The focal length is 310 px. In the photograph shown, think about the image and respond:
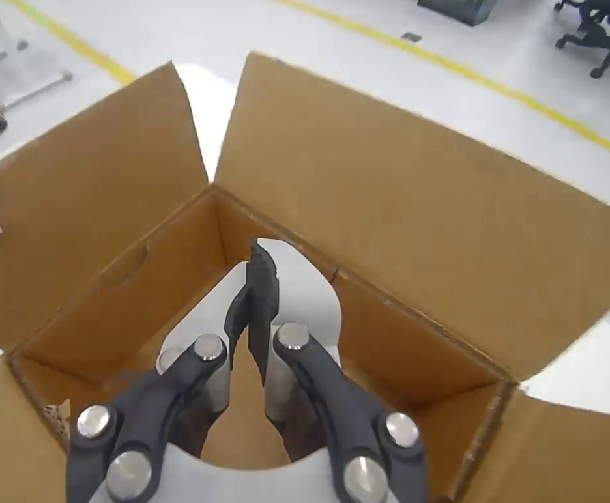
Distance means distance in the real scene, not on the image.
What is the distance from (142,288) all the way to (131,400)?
0.874 ft

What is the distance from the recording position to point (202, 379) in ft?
0.25

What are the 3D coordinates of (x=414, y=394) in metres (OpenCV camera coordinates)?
(0.110, 0.148, 0.329)

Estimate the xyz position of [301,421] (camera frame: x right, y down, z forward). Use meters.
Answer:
(-0.001, 0.047, 0.083)

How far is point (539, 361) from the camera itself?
0.21 m

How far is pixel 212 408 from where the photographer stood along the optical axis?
85 mm

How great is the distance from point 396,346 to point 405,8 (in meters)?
2.51

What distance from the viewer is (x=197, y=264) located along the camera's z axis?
1.199 feet

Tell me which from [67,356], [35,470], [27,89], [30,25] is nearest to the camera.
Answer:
[35,470]

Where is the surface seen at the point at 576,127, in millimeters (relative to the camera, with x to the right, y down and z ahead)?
(1256, -574, 1573)

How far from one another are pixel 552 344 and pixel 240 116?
285mm

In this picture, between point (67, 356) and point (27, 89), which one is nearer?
point (67, 356)

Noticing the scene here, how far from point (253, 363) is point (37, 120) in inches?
75.97

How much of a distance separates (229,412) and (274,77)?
338 mm

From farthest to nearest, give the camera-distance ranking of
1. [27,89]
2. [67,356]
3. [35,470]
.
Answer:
[27,89], [67,356], [35,470]

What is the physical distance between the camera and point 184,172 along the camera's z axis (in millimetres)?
279

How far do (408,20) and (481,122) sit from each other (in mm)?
980

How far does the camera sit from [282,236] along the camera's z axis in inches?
11.30

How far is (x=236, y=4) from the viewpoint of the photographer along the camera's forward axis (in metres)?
2.12

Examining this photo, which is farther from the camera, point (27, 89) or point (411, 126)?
point (27, 89)

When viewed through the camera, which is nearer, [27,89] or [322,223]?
[322,223]

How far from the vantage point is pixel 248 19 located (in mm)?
2009

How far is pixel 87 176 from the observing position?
0.671 feet
